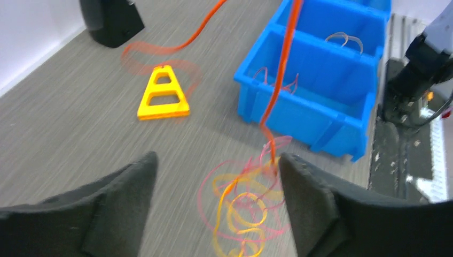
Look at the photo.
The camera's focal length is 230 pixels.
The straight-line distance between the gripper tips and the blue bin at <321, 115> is 24.3 centimeters.
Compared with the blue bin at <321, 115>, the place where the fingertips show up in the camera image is lower.
